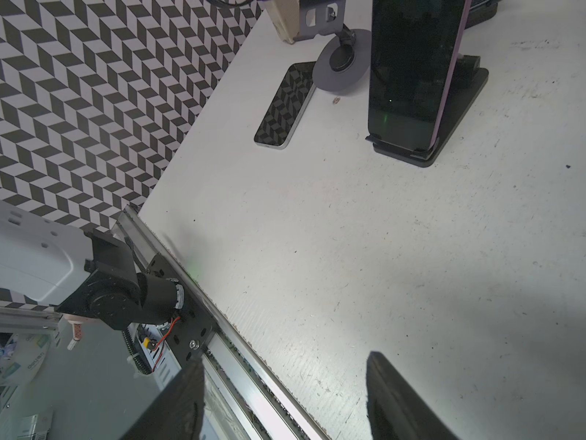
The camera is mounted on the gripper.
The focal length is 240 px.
Question: What would a ruler say the phone at (292,96) is, lengthwise? Answer in centimeters.
Answer: About 15.2 cm

Question: Camera distance of the phone at (292,96)? Answer in centimeters.
Answer: About 39.2 cm

